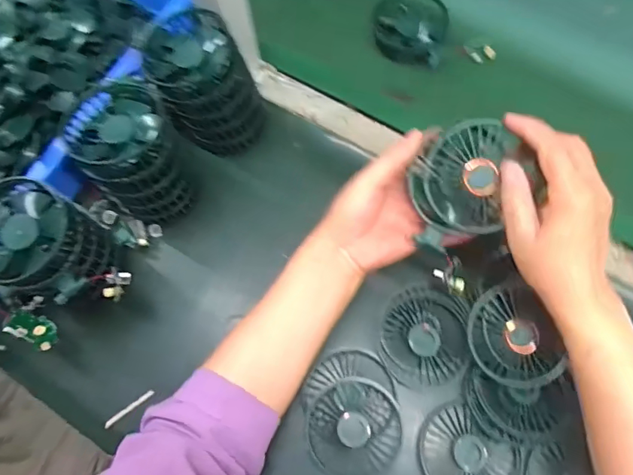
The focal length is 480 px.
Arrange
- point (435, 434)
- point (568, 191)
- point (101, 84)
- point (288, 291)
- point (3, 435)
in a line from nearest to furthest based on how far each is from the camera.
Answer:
1. point (568, 191)
2. point (288, 291)
3. point (435, 434)
4. point (101, 84)
5. point (3, 435)

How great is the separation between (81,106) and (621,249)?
1.794 feet

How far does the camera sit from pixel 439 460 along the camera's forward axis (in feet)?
1.428

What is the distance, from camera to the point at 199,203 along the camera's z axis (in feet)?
1.728

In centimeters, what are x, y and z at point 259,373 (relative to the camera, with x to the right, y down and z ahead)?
(-4.6, 11.1, 38.9)

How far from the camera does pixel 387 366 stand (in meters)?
0.456

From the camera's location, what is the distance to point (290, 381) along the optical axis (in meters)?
0.406

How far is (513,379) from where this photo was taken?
0.415 m

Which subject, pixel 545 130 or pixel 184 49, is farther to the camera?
pixel 184 49

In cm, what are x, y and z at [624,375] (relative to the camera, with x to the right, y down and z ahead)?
(21.4, 9.6, 33.1)

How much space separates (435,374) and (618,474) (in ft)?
0.507

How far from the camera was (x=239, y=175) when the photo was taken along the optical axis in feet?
1.763

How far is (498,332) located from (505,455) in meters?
0.113

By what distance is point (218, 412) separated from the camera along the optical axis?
1.195 feet

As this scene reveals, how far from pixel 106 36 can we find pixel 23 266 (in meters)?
0.277

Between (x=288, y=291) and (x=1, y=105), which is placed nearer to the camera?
(x=288, y=291)

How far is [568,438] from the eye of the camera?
0.414 metres

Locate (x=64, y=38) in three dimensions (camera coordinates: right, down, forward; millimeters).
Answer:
(-268, -211, 513)

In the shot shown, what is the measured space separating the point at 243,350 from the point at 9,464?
0.751 m

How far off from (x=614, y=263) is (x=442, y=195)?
0.211 metres

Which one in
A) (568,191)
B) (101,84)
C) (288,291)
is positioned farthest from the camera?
(101,84)

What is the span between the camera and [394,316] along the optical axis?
0.463 metres

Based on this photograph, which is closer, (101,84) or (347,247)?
(347,247)
